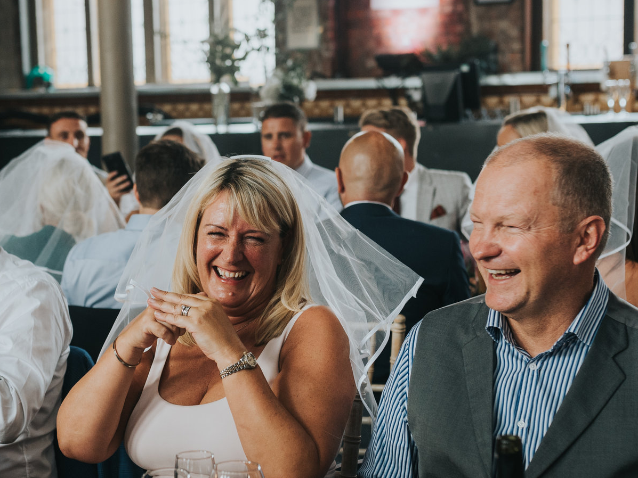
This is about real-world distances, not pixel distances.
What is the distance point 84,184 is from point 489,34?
22.3 ft

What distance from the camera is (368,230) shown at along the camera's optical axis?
3.77m

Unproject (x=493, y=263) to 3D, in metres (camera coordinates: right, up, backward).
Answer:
(0.32, -0.05, -1.87)

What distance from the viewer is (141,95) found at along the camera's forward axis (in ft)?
38.6

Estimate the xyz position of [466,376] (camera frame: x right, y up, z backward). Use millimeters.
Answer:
(276, -261, -1901)

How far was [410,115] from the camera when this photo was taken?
5.44 meters

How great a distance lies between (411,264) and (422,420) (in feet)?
5.82

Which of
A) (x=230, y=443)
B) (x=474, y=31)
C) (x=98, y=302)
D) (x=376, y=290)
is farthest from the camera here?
(x=474, y=31)

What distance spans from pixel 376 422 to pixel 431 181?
11.8ft

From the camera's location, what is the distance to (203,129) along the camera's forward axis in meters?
8.67

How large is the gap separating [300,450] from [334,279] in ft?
2.29

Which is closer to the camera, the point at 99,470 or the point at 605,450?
the point at 605,450

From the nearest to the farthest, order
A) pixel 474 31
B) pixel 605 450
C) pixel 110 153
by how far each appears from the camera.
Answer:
pixel 605 450, pixel 110 153, pixel 474 31

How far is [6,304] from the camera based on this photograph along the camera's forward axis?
2.42 m

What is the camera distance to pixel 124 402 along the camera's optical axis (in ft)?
7.00

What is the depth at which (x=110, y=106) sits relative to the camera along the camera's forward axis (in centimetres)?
772

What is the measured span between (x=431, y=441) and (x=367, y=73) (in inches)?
373

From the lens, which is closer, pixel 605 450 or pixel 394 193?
pixel 605 450

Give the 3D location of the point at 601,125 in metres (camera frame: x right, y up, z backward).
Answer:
(1.87, 0.75, -6.88)

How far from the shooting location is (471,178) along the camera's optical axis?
6.39 m

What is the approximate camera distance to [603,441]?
1753 mm

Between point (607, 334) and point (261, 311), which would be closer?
point (607, 334)

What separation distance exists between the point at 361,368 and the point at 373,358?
96 millimetres
